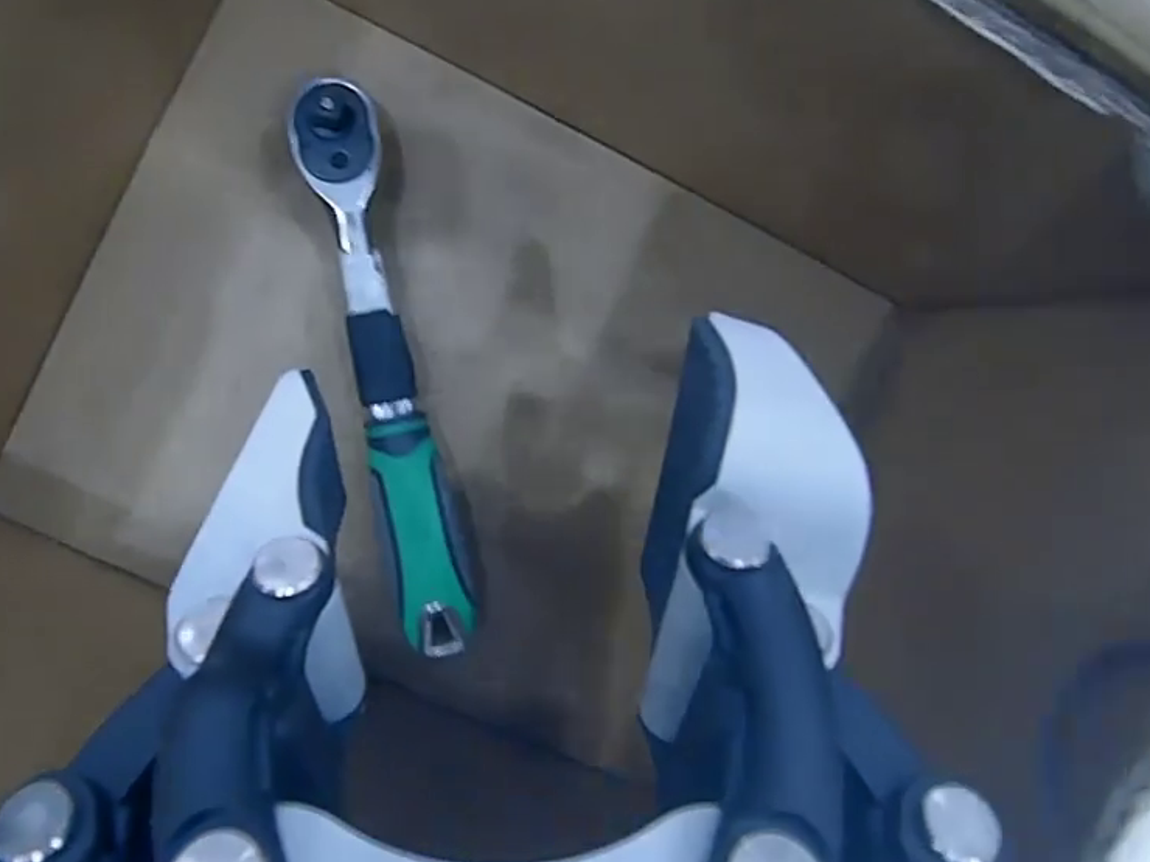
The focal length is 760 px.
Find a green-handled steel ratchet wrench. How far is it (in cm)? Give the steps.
Position in the image: (338, 139)
Edges: (322, 80), (450, 655)
Size in pixels = sqrt((450 - 322)**2 + (655 - 80)**2) = 589 px
Physical size ~ 19.9 cm
Distance from the camera = focal length * physical size / size in pixels = 760 * 19.9 / 589 = 25.7 cm
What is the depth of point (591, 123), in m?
0.271
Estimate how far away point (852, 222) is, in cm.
24.9
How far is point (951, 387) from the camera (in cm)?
25.4
